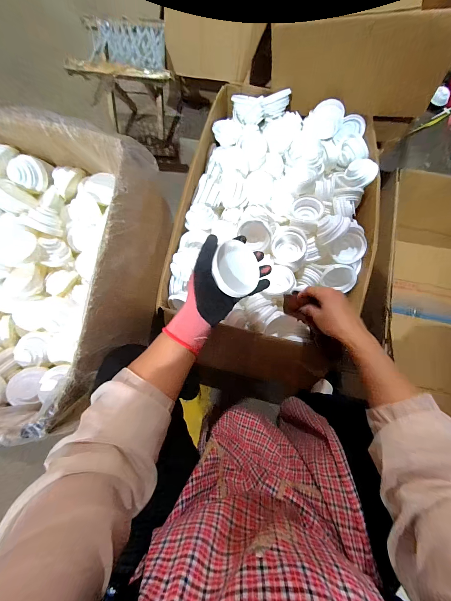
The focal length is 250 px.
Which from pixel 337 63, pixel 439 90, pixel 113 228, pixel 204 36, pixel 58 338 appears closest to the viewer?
pixel 113 228

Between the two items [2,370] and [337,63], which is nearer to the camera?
[2,370]

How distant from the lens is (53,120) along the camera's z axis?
54.8 centimetres

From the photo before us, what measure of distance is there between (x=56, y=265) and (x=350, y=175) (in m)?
0.784

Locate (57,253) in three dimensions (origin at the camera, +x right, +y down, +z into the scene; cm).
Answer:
(-42.6, -11.8, 62.8)

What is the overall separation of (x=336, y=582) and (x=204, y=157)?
81.8cm

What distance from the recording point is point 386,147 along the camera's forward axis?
104.4cm

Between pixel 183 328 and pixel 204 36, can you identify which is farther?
pixel 204 36

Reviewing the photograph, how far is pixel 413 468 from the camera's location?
31.3 centimetres

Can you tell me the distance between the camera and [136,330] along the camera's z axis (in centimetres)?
55.2

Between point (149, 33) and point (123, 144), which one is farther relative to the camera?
point (149, 33)

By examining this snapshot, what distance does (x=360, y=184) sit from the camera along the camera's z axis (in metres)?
0.625

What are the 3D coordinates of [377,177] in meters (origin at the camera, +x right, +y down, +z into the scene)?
(0.383, -0.309, 0.621)

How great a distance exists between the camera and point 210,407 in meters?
0.790

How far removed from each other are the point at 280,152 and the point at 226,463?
0.776m

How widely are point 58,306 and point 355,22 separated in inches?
39.53

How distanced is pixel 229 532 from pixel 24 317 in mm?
624

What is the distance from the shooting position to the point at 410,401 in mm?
333

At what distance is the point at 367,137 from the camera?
0.676 metres

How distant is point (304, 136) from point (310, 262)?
1.174 feet

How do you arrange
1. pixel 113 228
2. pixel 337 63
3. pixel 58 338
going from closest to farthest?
pixel 113 228 < pixel 58 338 < pixel 337 63

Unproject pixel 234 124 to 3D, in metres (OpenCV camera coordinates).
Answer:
(0.026, -0.501, 0.703)

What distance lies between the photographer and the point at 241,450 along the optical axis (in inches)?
19.31
